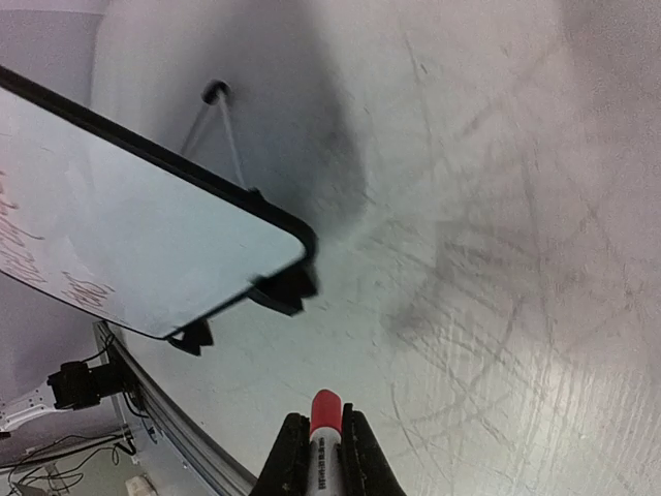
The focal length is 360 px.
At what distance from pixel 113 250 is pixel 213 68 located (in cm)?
18.0

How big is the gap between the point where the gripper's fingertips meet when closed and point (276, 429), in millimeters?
203

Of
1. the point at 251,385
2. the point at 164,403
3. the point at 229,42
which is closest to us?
the point at 229,42

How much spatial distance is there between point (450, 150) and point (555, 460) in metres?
0.149

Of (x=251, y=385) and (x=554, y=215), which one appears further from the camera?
(x=251, y=385)

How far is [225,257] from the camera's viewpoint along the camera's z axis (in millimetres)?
170

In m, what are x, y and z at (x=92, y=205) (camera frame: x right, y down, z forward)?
(-0.107, -0.020, 0.142)

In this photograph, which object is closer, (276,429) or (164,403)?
(276,429)

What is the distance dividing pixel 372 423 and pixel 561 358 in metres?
0.117

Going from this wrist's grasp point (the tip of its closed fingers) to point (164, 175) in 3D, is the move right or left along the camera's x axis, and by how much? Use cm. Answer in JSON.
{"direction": "left", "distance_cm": 5.9}

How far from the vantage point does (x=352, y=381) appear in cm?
20.0

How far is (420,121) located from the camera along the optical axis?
151 millimetres

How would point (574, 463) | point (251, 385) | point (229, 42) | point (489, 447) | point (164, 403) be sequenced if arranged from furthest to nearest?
point (164, 403), point (251, 385), point (229, 42), point (489, 447), point (574, 463)

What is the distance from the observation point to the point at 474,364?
0.146m

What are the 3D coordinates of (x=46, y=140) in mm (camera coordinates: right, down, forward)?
(-108, -42, 106)

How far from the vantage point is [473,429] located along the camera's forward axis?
14.8 cm

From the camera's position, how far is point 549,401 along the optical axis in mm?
121

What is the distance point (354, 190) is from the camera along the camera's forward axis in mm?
182

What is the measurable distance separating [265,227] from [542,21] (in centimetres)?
14.2

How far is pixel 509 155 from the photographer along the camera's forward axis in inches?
4.90

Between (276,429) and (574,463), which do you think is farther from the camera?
(276,429)

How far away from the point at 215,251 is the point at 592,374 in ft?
0.579

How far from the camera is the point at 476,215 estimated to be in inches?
5.45

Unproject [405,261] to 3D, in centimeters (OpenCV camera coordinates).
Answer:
(3.9, 0.6, 16.6)

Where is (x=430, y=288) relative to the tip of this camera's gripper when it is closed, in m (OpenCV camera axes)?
(0.047, -0.033, 0.064)

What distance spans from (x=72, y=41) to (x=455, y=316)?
0.921 m

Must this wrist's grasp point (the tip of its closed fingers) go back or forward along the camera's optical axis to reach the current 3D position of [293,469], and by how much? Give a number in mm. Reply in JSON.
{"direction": "back", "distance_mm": 29}
